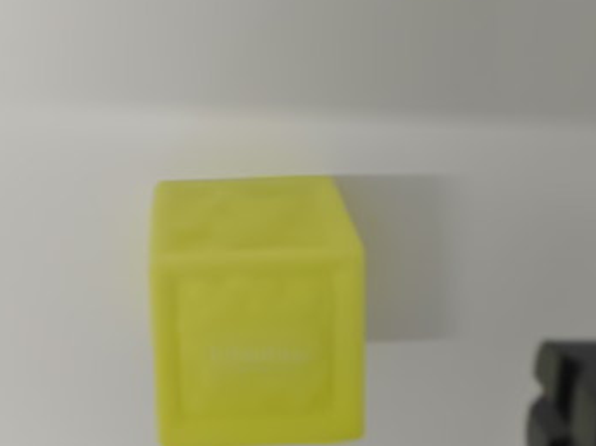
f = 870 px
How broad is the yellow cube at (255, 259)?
5.2 cm.
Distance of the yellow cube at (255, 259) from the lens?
21.5 cm.
